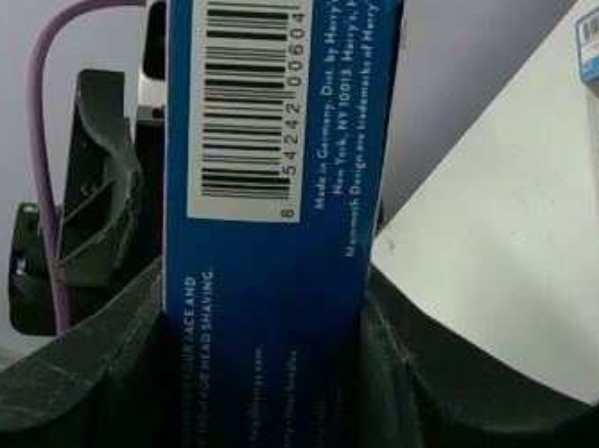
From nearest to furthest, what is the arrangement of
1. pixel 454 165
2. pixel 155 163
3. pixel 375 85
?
pixel 375 85 < pixel 155 163 < pixel 454 165

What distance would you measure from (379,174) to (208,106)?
27 mm

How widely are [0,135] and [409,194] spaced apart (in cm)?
40.2

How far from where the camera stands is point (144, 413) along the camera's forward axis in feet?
0.33

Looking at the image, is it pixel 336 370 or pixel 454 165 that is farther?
pixel 454 165

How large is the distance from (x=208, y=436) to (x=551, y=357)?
39.0cm

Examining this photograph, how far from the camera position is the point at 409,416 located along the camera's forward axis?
74mm

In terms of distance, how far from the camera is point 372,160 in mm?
106

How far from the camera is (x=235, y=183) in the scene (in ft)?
0.34

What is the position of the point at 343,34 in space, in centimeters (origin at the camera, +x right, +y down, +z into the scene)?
(0.6, -2.7, 9.9)

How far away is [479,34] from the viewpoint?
0.65 metres

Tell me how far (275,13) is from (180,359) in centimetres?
5.6

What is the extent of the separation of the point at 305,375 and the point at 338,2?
0.06 meters

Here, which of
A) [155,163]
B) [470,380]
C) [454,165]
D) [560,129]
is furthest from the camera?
[454,165]

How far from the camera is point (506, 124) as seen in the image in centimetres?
60.7

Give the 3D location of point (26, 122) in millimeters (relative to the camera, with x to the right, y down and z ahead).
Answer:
(-250, -92, 627)

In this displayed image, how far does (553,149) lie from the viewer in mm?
544

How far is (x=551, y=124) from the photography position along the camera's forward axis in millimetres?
558

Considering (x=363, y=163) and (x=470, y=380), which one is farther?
(x=363, y=163)

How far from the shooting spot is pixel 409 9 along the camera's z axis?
626 mm

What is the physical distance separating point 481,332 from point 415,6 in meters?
0.29

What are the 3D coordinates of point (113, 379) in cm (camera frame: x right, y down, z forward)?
(-2.2, 1.8, 8.3)

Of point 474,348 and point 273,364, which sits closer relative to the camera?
point 474,348
